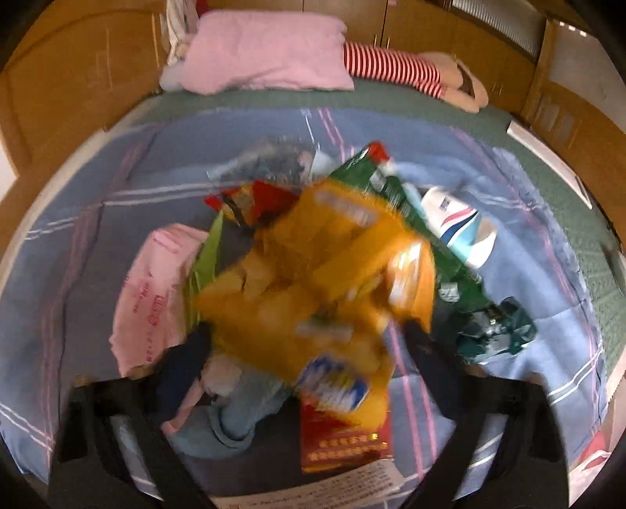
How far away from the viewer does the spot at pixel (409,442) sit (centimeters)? I'd say 12.0 cm.
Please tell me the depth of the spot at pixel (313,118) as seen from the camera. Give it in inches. About 15.3 in.
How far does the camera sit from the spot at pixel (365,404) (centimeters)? Close to 8.6 cm.
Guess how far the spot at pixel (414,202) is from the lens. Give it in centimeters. 13.6 cm.
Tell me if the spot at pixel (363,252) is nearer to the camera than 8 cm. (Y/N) N
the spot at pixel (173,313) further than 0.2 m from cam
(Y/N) N
